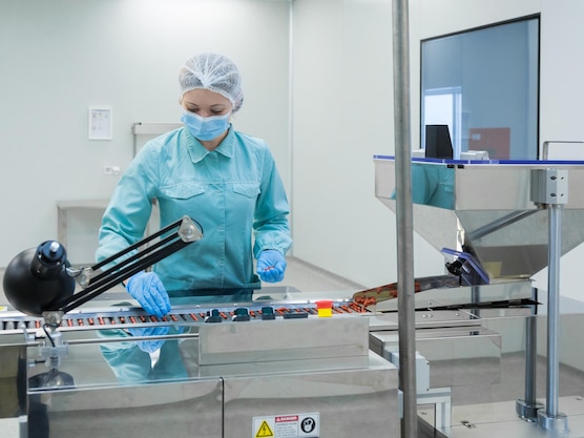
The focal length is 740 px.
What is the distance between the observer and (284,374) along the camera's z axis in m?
1.15

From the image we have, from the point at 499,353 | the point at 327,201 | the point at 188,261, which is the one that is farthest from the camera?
the point at 327,201

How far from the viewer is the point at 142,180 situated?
2054 mm

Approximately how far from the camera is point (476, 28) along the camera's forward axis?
4194 millimetres

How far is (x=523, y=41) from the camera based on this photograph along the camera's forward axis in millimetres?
3845

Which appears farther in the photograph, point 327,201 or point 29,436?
point 327,201

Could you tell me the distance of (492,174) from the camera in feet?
4.32

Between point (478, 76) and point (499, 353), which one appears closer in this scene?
point (499, 353)

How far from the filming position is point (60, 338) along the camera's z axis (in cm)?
124

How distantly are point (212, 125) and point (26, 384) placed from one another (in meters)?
1.15

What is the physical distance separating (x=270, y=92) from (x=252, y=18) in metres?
0.74

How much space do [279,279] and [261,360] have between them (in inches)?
32.8

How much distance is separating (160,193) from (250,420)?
1.07 meters

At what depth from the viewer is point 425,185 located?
1.43 meters

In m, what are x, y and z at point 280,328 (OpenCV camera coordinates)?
(-0.02, 0.18, 1.21)

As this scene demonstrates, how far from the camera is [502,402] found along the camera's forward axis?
4.86ft

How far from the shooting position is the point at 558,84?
3571mm

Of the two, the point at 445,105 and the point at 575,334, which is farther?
the point at 445,105

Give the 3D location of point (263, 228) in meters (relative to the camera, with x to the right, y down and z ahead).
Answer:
(-0.09, 0.03, 2.29)

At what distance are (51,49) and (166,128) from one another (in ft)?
4.00

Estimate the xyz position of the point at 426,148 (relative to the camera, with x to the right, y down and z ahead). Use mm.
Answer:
(264, -138, 1445)

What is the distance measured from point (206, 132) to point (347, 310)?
756 mm

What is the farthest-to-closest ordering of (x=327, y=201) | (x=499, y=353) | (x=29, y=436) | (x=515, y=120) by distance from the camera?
(x=327, y=201)
(x=515, y=120)
(x=499, y=353)
(x=29, y=436)
